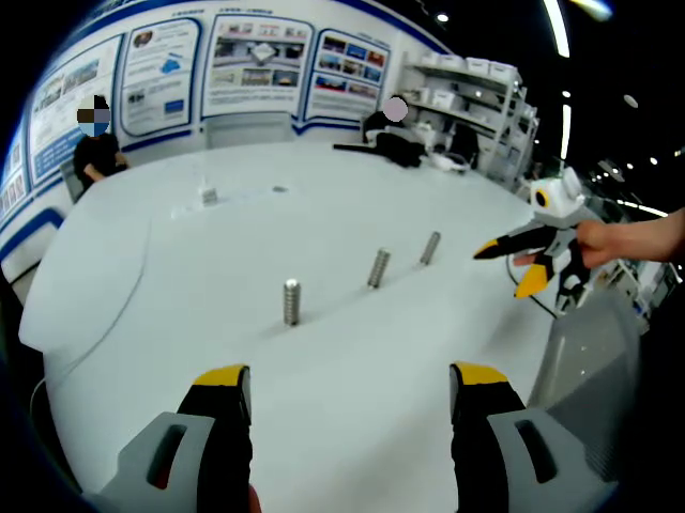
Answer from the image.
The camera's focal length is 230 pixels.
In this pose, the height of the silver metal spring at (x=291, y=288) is 6 centimetres.
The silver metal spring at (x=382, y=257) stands 5 centimetres high.
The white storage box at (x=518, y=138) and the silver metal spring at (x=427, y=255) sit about 325 centimetres from each other.
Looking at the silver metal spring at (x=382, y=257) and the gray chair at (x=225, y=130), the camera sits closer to the silver metal spring.
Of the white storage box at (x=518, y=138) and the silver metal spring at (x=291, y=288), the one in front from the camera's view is the silver metal spring.
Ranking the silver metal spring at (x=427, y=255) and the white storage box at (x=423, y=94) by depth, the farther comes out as the white storage box.
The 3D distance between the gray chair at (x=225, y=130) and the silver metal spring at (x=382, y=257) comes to 94 centimetres.
